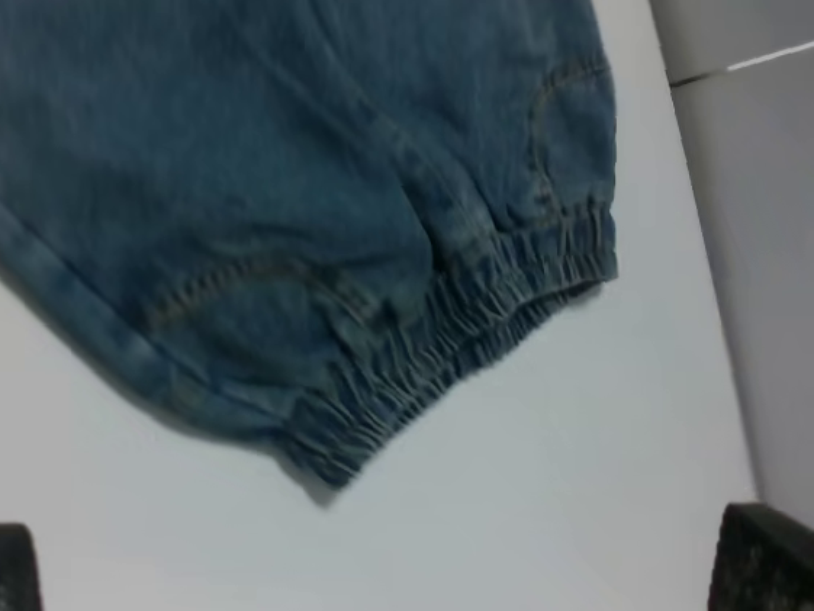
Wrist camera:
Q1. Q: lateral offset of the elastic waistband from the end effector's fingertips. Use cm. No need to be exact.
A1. right by 7

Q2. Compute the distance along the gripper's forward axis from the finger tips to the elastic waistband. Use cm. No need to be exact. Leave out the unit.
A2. 32

